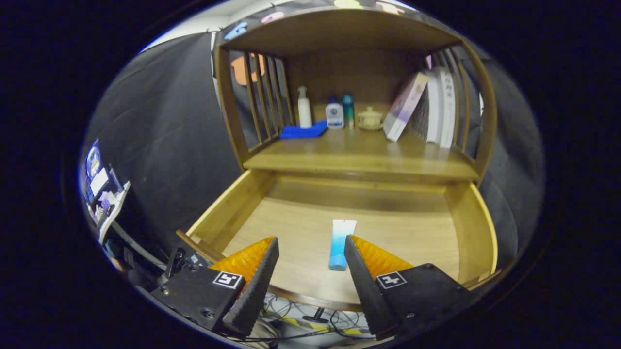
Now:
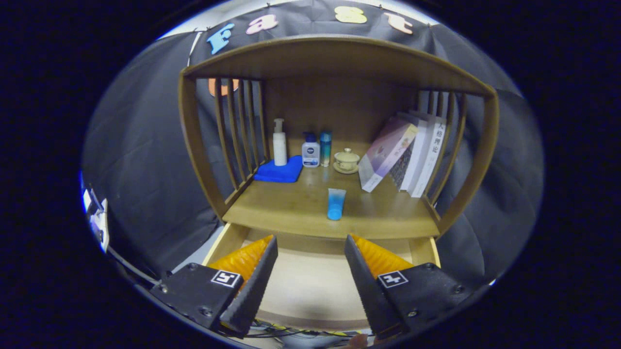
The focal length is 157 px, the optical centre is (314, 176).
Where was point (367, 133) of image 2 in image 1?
[386, 96]
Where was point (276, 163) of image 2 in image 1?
[302, 126]
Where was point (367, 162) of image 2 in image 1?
[391, 117]
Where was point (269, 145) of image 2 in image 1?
[294, 112]
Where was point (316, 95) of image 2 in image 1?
[333, 65]
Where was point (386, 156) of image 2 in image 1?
[404, 102]
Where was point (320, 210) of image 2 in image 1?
[346, 151]
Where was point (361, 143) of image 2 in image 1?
[383, 104]
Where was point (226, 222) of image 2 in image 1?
[246, 168]
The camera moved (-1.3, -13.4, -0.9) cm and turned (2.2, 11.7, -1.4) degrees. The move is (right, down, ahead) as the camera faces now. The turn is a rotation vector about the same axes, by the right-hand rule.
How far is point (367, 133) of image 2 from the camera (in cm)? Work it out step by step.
Same point in image 1: (386, 96)
Lens distortion: too large to triangulate
Depth ≈ 49.5 cm
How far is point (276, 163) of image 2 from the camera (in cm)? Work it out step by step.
Same point in image 1: (302, 126)
Lens distortion: too large to triangulate
Depth ≈ 52.7 cm
